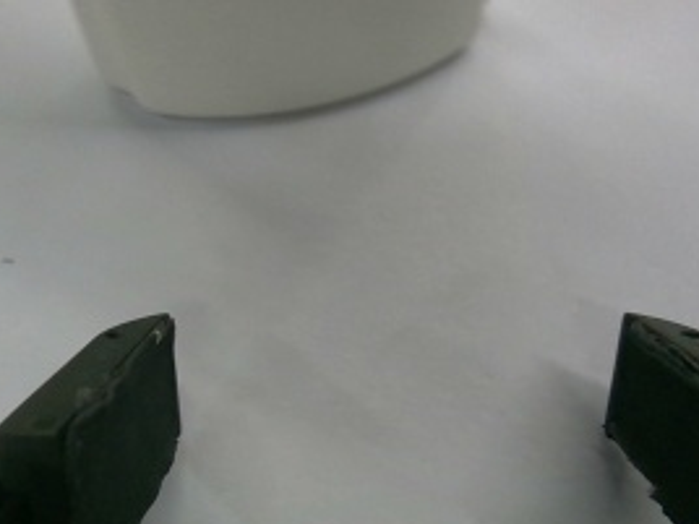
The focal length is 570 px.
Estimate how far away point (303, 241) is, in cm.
12.6
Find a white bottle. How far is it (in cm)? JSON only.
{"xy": [246, 63], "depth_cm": 13.4}
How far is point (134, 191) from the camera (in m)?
0.133
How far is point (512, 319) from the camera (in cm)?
11.7
